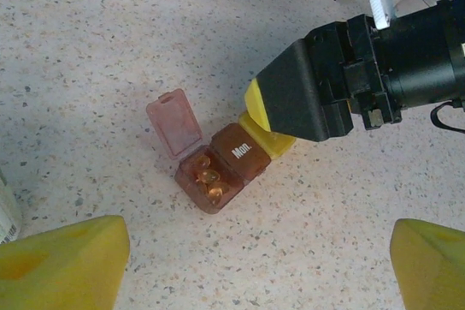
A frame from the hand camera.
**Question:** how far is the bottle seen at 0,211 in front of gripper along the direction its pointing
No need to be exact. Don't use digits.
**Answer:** three centimetres

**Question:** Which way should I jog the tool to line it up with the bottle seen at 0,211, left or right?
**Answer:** left

